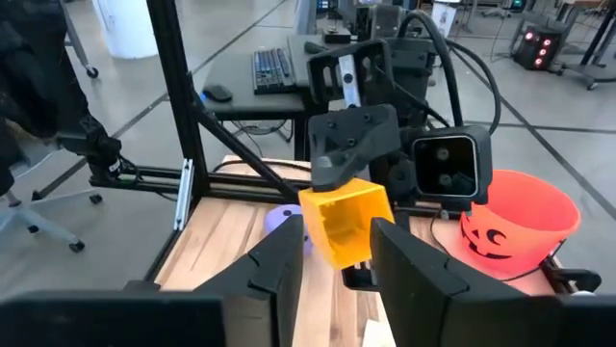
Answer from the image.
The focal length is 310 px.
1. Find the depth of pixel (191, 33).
4.80 m
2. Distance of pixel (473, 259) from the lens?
0.60 m
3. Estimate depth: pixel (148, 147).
2.48 m
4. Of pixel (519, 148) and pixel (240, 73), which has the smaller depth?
pixel (240, 73)
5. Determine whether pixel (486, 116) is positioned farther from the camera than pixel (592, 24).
nope
